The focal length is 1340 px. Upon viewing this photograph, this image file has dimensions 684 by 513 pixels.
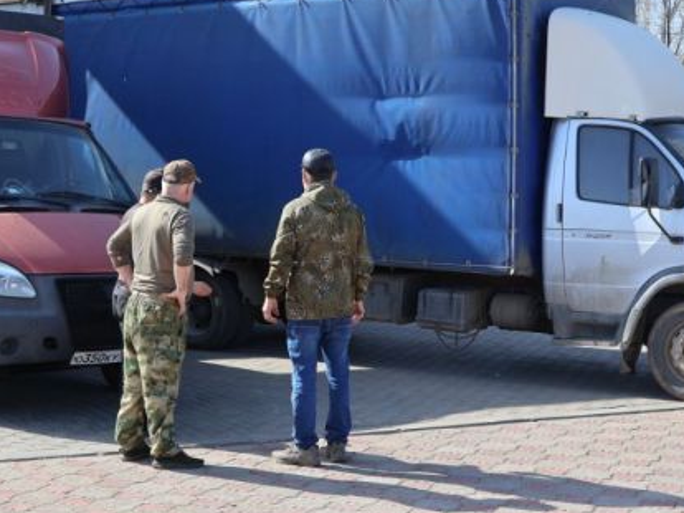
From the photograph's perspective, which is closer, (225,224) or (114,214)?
(114,214)

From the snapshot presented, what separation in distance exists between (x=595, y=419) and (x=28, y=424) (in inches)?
157

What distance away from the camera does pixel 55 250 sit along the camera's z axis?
9051 millimetres

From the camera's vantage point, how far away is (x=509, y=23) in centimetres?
1070

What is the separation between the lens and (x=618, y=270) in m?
10.7

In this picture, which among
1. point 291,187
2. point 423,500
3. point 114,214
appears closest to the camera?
point 423,500

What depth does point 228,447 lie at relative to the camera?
27.9 feet

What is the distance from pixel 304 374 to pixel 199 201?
5.26 meters

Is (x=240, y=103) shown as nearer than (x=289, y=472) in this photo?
No

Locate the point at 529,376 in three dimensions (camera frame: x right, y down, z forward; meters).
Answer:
(1.65, 1.05, 11.94)

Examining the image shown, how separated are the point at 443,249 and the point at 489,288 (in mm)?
617

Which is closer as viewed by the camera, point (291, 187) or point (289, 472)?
point (289, 472)

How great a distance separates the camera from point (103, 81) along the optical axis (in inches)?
537

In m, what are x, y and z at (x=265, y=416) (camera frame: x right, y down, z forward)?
(-0.55, 1.14, 9.65)

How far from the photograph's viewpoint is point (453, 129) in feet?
36.2

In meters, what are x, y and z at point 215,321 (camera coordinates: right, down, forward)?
(-1.23, 0.63, 13.05)

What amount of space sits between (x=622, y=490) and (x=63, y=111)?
5.59 m

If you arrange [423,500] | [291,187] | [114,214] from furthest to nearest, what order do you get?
[291,187]
[114,214]
[423,500]

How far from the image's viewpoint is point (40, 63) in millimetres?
10788

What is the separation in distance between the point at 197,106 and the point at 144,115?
0.71m

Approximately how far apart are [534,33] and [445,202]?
5.09 feet

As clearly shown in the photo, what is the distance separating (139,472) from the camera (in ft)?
25.4

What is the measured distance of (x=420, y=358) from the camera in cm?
1288
